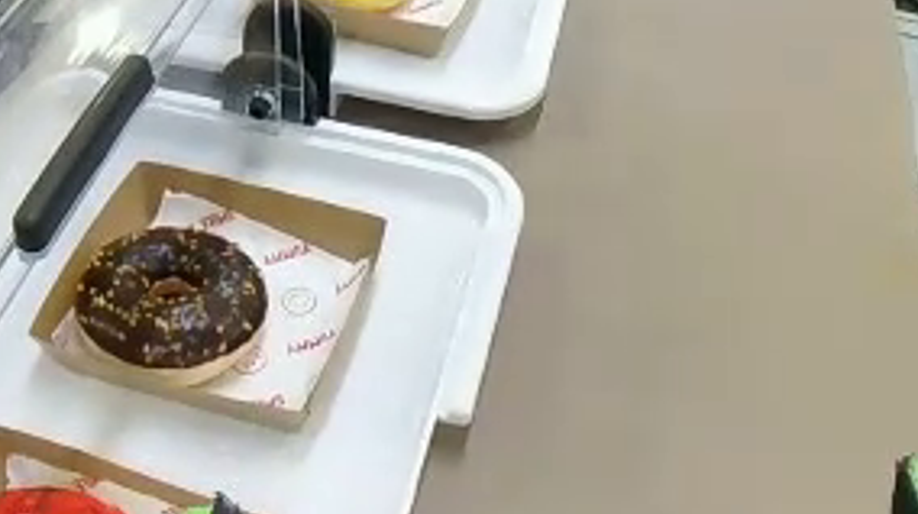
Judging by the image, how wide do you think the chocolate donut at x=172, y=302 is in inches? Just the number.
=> 3.5
